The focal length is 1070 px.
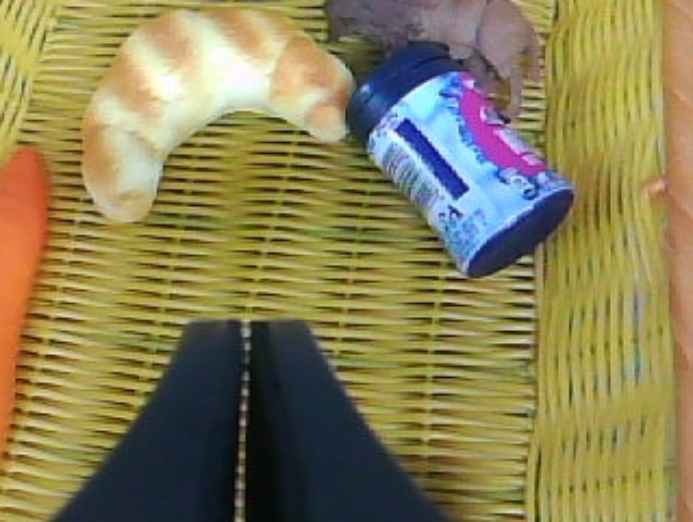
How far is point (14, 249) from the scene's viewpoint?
0.389 m

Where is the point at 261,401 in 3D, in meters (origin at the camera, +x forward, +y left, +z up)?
(0.096, 0.008, -0.012)

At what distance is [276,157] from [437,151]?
7.5 cm

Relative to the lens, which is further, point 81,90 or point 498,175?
point 81,90

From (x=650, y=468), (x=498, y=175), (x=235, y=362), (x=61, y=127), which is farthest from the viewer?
(x=61, y=127)

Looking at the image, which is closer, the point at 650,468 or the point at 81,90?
the point at 650,468

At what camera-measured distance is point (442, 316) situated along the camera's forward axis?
0.403 m

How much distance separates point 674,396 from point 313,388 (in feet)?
0.859

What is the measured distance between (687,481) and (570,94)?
162 mm

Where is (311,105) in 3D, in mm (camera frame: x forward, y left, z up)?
(416, 13, 61)

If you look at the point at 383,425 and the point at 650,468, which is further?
the point at 383,425

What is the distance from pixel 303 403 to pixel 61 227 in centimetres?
33.9

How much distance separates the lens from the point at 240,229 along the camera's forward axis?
41.7 centimetres

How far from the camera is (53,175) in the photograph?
0.422m

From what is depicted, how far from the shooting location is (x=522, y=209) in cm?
36.9

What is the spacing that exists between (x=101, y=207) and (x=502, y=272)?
153 mm

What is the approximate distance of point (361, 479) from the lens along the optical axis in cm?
8.3

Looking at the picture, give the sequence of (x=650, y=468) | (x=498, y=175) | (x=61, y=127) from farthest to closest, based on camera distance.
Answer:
(x=61, y=127), (x=498, y=175), (x=650, y=468)

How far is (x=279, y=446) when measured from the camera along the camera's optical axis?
88 millimetres

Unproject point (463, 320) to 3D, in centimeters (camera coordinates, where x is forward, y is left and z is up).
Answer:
(40.2, -4.2, -2.1)

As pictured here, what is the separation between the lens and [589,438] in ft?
1.191

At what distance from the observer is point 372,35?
1.409 feet

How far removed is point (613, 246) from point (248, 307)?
13.2cm
